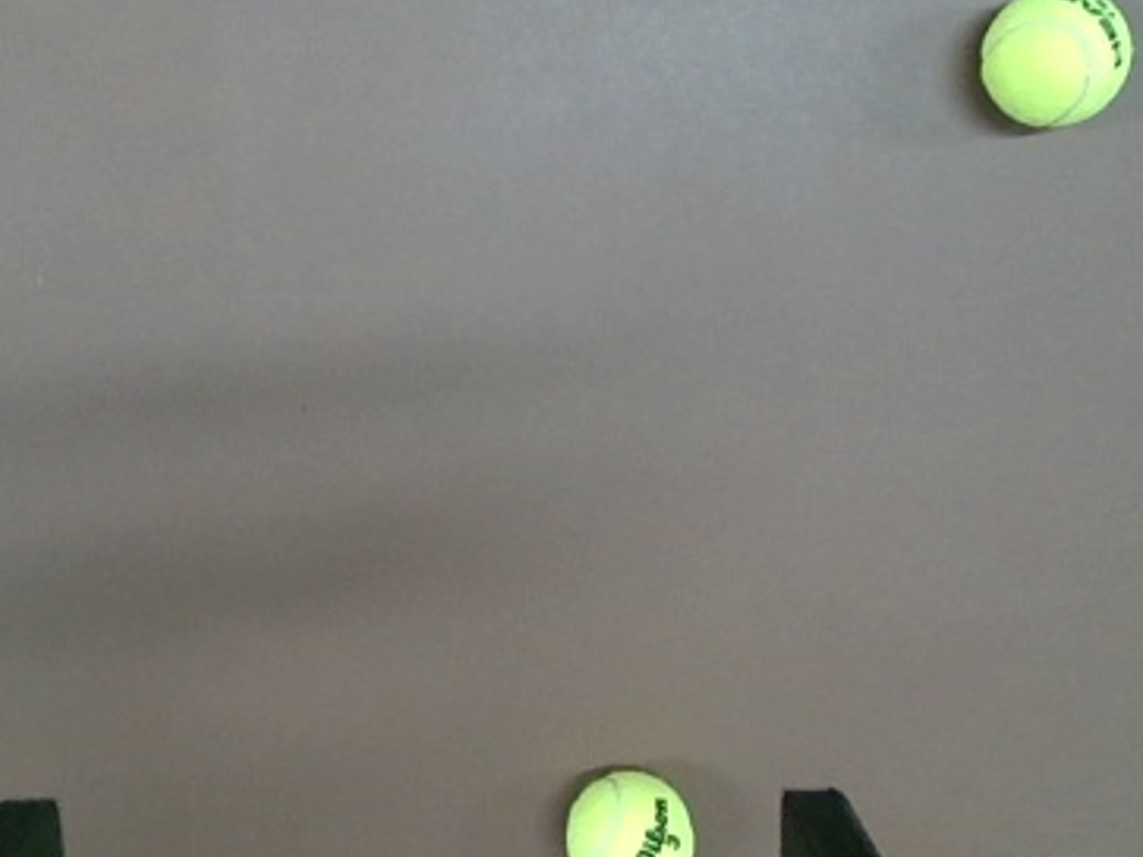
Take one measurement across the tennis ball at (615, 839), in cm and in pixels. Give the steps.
Real span ≈ 6.7 cm
Edge pixels: (568, 839), (694, 839)
Span in pixels = 694 - 568 = 126 px
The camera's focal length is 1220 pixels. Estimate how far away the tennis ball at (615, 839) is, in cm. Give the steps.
Depth = focal length · real span / span in pixels = 1220 · 6.7 / 126 = 64.9 cm
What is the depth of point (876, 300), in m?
0.64
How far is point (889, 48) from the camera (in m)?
0.62
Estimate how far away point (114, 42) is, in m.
0.62
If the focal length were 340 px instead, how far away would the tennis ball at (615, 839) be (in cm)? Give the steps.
Depth = focal length · real span / span in pixels = 340 · 6.7 / 126 = 18.1 cm
